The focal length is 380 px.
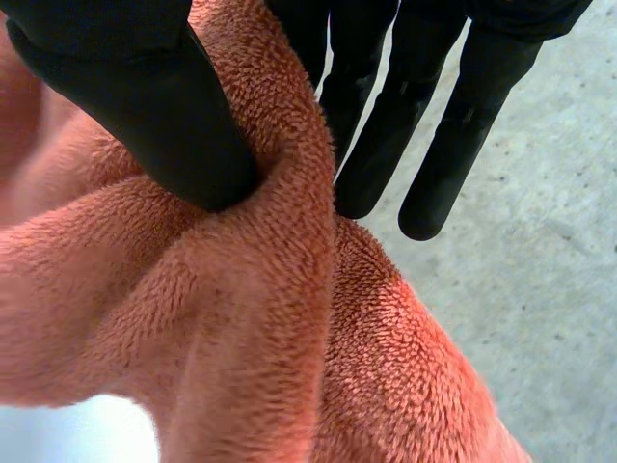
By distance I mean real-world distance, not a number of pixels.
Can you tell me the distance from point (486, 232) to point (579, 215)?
132 mm

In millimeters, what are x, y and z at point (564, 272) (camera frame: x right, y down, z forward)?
(381, 65, 553)

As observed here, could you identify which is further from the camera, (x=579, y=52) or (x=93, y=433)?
(x=579, y=52)

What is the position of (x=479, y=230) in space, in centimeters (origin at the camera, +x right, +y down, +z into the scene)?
(27.7, 0.3, 60.1)

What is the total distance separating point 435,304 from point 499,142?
28.4cm

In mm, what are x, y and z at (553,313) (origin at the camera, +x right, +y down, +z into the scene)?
(362, 124, 547)

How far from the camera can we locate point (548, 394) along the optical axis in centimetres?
53.0

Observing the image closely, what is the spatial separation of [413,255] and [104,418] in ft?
1.578

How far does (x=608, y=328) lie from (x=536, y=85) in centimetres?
38.7

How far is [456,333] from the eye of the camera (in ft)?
1.910

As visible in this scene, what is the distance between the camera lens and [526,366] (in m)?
0.545

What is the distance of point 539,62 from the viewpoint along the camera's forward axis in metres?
0.617

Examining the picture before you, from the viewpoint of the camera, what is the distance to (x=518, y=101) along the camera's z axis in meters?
0.619

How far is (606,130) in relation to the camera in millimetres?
571

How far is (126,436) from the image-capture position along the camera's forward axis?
1.386 ft

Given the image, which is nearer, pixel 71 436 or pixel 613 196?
pixel 71 436

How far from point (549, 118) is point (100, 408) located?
0.749 meters

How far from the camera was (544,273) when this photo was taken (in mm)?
561

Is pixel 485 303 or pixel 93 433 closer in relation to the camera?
pixel 93 433

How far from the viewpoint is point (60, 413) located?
383 millimetres

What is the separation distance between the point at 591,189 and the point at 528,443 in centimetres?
37.8
